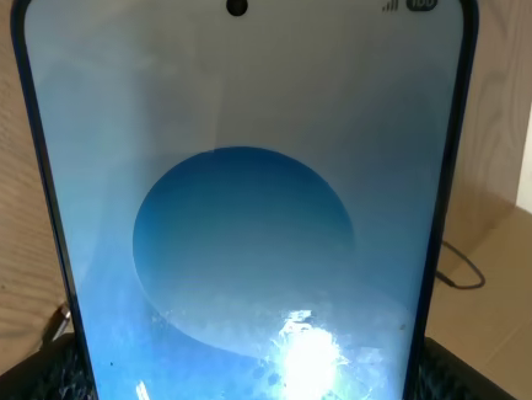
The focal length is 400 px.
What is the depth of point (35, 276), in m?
0.245
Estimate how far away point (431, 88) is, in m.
0.067
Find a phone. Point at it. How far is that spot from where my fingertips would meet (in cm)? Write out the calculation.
Where the fingertips would meet: pixel (248, 358), depth ≈ 9.5 cm
Phone: pixel (245, 117), depth ≈ 7.0 cm
Ahead = object depth − fingertip depth = 7.0 − 9.5 = -2.5 cm
Right of the fingertips ≈ 0.0 cm
Down from the fingertips ≈ -5.1 cm
Total distance = √(ahead² + right² + down²) = √((-2.5)² + 0.0² + (-5.1)²) = 5.7 cm
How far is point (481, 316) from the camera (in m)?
0.846
